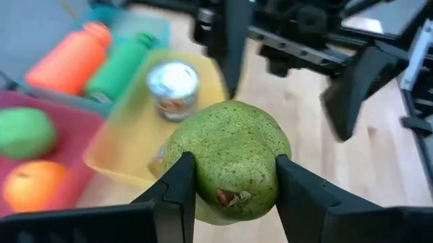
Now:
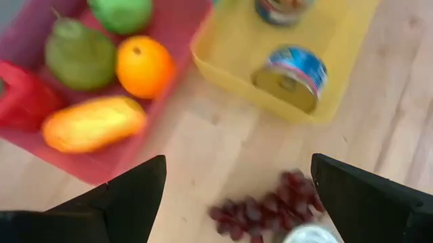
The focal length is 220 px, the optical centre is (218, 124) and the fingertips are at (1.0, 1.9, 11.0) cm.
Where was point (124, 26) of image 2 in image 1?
[21, 154]
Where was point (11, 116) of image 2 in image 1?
out of view
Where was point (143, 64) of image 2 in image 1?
[28, 186]
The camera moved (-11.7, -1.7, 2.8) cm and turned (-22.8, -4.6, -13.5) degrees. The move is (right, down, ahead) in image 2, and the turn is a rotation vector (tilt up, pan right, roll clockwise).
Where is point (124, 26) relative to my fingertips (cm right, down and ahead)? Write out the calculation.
Same point in image 1: (21, 154)
Lens distortion: small
With the camera's turn undone = (21, 154) rotated by (22.8, 4.6, 13.5) degrees = (48, 21)
Disparity in x = 48 − 124 = -76 px
Pixels from centre = 48 − 218 = -170 px
Depth = (focal length × move right − pixels from centre × move ahead) ÷ disparity = (220 × (-11.7) − (-170) × 2.8) ÷ (-76) = (-2574 − (-476)) ÷ (-76) = -2098 ÷ (-76) = 27.6 cm
Right of the camera ≈ -11.9 cm
Down from the camera ≈ -12.4 cm
Offset = (right, down, depth) − fingertips = (-11.9, -12.4, 27.6) − (1.0, 1.9, 11.0) = (-12.9, -14.3, 16.6) cm
Between the fingers? no
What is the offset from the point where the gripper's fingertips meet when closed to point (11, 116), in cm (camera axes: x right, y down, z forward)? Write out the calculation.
Same point in image 1: out of view, so can't triangulate
Estimated depth ≈ 22.7 cm
Right of the camera ≈ -21.6 cm
Down from the camera ≈ -0.8 cm
Offset = (right, down, depth) − fingertips = (-21.6, -0.8, 22.7) − (1.0, 1.9, 11.0) = (-22.6, -2.7, 11.7) cm
Between the fingers? no
